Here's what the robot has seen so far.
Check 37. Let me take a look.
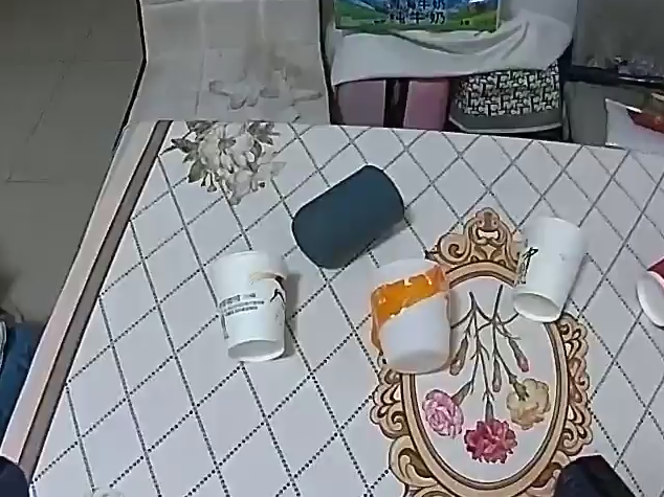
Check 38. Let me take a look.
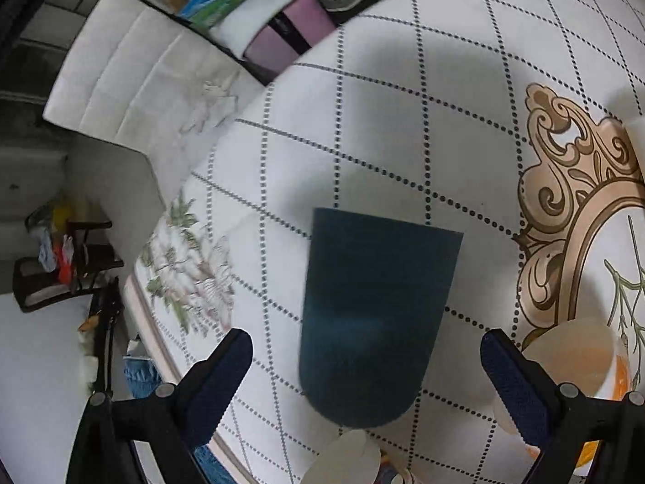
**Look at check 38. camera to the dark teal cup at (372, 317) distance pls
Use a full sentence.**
The range from the camera to the dark teal cup at (372, 317) is 0.115 meters.

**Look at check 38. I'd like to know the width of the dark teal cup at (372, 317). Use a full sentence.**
The breadth of the dark teal cup at (372, 317) is about 0.066 meters.

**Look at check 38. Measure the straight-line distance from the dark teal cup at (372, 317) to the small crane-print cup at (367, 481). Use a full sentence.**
A string stretched from the dark teal cup at (372, 317) to the small crane-print cup at (367, 481) would measure 0.116 meters.

